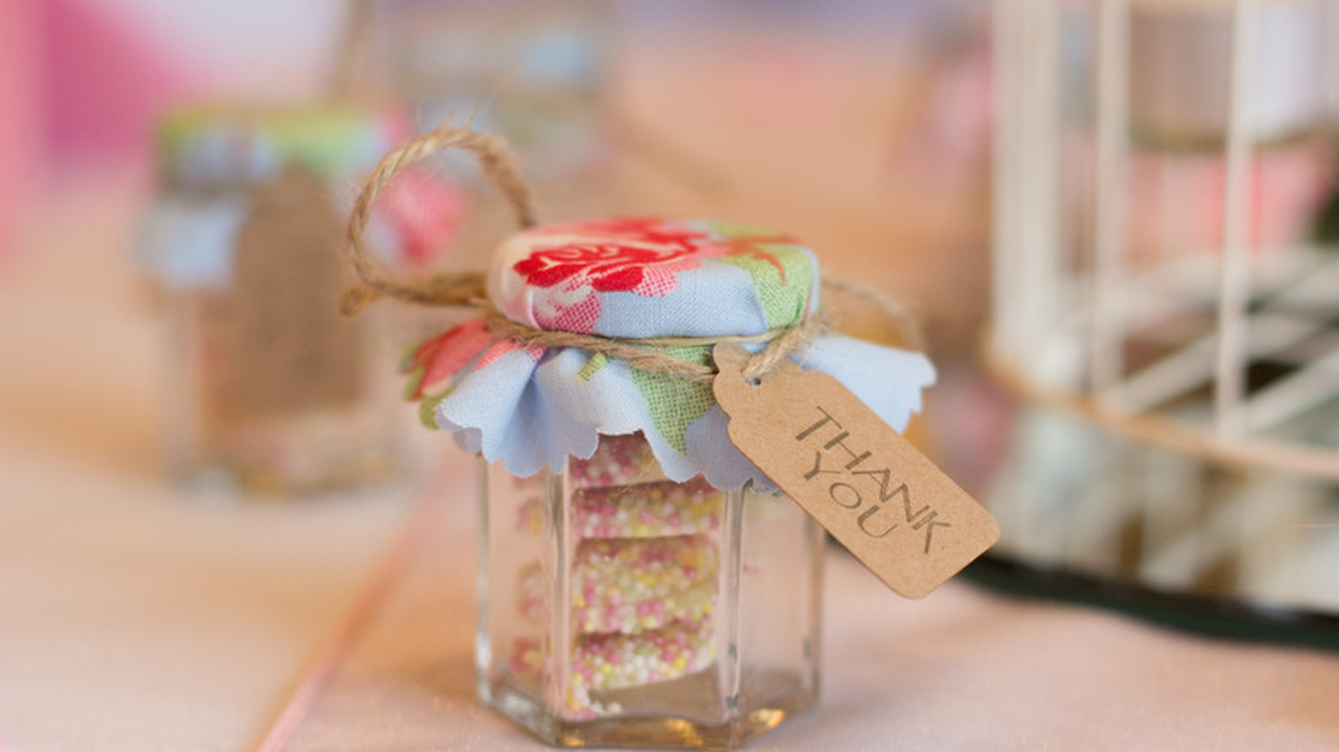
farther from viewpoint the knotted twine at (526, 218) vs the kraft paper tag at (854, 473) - The knotted twine.
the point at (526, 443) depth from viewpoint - 12 inches.
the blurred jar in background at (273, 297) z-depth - 17 inches.
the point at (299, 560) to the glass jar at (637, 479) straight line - 4 inches.
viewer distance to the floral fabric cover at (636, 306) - 12 inches.
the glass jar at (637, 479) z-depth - 12 inches.
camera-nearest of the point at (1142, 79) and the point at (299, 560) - The point at (299, 560).
